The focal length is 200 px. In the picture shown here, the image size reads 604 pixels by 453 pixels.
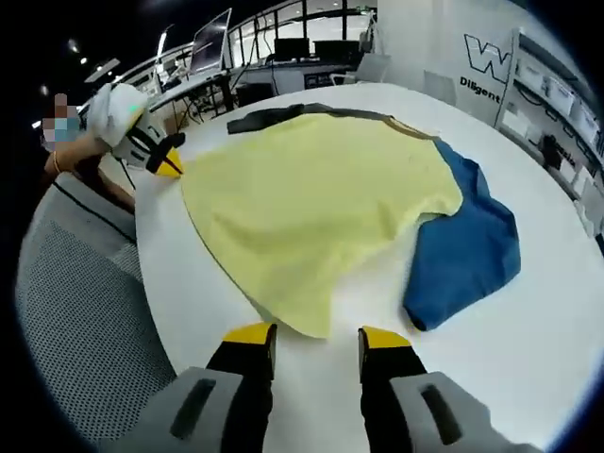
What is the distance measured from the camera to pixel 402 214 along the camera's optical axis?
19.0 centimetres

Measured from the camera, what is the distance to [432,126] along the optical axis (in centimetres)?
37.2

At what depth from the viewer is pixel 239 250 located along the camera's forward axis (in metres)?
0.171

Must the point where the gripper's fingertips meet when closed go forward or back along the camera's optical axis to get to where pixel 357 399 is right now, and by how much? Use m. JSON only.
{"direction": "back", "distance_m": 0.031}

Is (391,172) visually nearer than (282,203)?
No

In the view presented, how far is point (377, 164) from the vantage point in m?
0.245

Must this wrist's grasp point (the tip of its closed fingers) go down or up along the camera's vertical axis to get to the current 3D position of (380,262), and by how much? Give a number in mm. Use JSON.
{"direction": "up", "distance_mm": 33}

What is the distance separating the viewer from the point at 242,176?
0.238 meters

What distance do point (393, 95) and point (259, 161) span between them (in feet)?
2.122

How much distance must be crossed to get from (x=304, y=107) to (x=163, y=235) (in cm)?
37.1

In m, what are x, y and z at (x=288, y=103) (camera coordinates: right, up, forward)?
(-0.067, 0.369, 0.461)

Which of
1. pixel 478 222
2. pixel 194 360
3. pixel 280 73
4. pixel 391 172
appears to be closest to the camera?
pixel 194 360

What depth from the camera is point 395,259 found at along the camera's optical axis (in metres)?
0.161

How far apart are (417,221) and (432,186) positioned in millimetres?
75

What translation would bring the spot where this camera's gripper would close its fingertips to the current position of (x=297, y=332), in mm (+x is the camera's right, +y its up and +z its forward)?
(-22, -12, 1)

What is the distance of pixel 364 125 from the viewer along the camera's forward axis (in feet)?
1.095

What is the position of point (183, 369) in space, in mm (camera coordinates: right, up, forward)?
(-102, -105, 106)

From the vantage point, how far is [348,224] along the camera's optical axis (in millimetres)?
185

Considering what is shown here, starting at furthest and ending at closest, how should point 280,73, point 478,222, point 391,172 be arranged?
point 280,73
point 391,172
point 478,222

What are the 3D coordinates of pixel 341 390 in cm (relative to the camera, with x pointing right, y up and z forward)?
(1.9, -10.2, 10.2)

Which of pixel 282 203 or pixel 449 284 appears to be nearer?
pixel 449 284

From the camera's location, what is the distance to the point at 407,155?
0.867 feet

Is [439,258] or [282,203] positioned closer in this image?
[439,258]

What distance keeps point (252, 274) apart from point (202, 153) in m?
0.281

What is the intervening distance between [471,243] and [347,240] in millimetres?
139

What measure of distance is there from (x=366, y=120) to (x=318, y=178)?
0.238 m

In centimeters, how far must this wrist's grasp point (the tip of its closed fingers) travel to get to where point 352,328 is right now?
2.0
